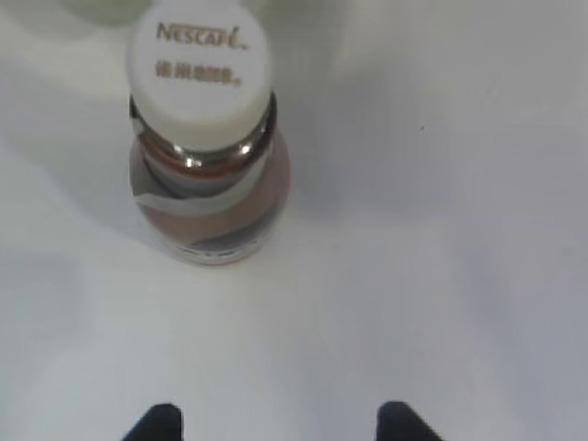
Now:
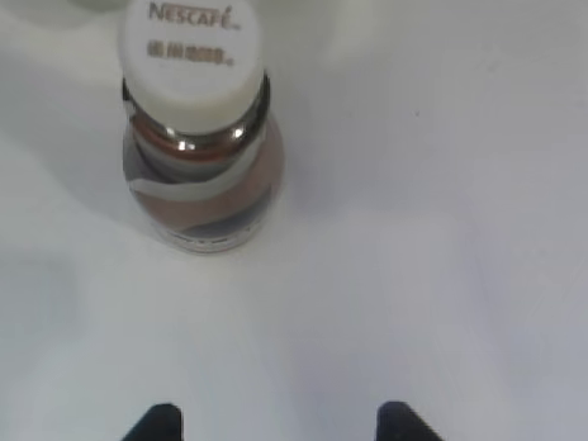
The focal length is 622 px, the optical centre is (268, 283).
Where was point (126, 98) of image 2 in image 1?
[133, 115]
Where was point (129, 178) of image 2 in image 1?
[137, 192]
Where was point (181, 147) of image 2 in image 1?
[189, 164]
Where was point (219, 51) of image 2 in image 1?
[227, 71]
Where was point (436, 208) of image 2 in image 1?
[441, 219]
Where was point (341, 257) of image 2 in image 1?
[347, 269]
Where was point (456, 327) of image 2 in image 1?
[462, 338]
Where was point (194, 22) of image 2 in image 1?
[202, 42]
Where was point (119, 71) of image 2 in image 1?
[127, 87]
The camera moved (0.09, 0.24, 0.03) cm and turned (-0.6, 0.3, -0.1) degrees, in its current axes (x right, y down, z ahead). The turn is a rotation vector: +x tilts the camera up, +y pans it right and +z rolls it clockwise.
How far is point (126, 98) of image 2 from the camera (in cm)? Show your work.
Match in image 1: (133, 115)
Lens distortion: small
Corrected for the turn = (133, 115) rotated by (0.6, -0.3, 0.1) degrees = (129, 108)
Disparity in y = 108 - 98 = 10 px
Pixels from centre = 108 - 283 = -175 px
Depth = (focal length · move down - pixels from centre · move ahead) / disparity = (622 · 0.24 - (-175) · 0.03) / 10 = (149.28 - (-5.25)) / 10 = 154.53 / 10 = 15.5 cm
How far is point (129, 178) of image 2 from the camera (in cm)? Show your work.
Match in image 1: (137, 192)
Lens distortion: small
Corrected for the turn = (137, 192) rotated by (0.6, -0.3, 0.1) degrees = (134, 185)
Disparity in y = 185 - 178 = 7 px, too small to triangulate
Depth ≈ 21.3 cm
